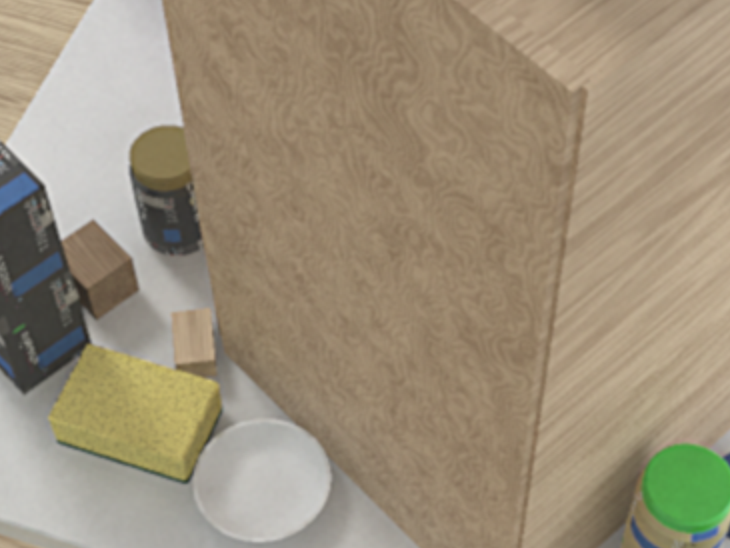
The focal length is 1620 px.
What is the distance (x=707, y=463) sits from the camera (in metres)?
1.06

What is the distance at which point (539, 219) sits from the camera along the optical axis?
0.75m

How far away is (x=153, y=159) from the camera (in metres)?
1.26

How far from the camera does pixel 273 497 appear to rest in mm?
1201

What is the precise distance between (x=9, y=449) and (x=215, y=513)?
0.17 metres

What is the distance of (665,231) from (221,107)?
29.1 centimetres

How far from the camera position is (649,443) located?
42.89 inches

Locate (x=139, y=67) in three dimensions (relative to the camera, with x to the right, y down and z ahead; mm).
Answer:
(-200, -184, 1448)

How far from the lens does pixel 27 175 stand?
3.655ft

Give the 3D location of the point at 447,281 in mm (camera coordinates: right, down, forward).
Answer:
(44, 4, 873)

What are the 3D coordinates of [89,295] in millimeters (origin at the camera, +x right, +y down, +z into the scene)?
(-214, 16, 1266)

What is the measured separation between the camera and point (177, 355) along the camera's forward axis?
124.8 centimetres

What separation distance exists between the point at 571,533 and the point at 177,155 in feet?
1.39

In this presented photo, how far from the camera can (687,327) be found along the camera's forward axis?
0.98m

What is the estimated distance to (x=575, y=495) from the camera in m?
1.04
